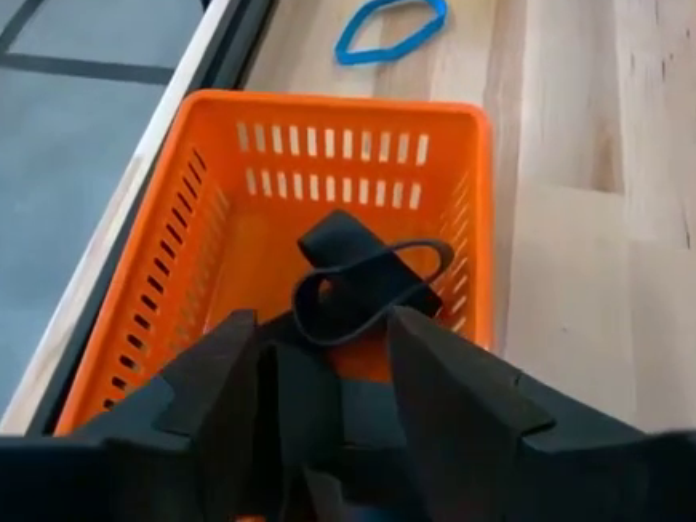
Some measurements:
fingertip approach distance the red-orange basket located at <245, 255> = 4.5 inches
the red-orange basket located at <245, 255> left or right of hand = Left
